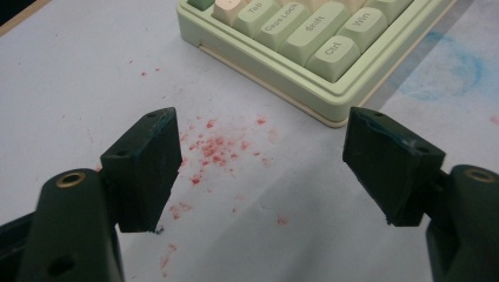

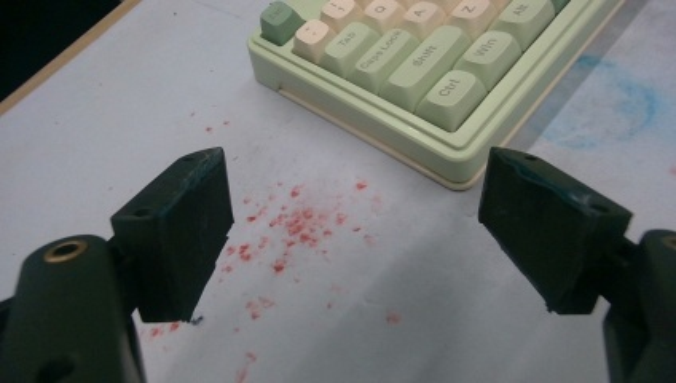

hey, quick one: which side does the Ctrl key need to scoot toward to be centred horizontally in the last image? left
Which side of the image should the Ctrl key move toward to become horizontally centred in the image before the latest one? left
